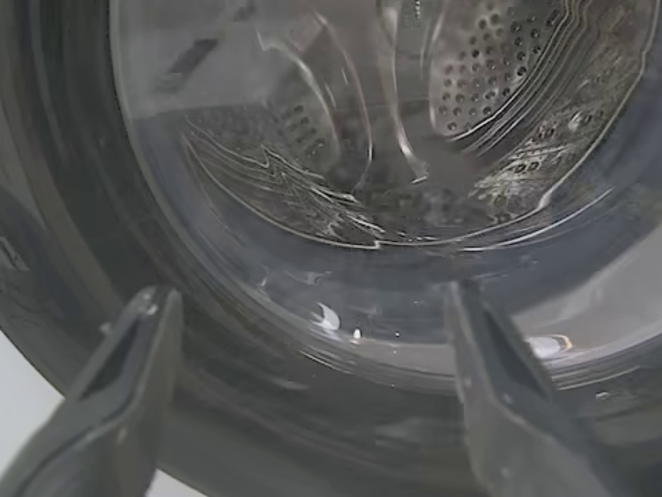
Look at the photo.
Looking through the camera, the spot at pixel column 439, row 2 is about 35.8 cm away.
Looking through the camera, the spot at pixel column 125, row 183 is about 32.9 cm away.
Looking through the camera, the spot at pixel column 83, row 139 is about 31.1 cm away.
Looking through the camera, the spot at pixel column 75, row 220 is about 31.9 cm away.
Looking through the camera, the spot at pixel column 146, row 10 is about 31.2 cm away.
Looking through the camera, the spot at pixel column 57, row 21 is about 28.6 cm away.
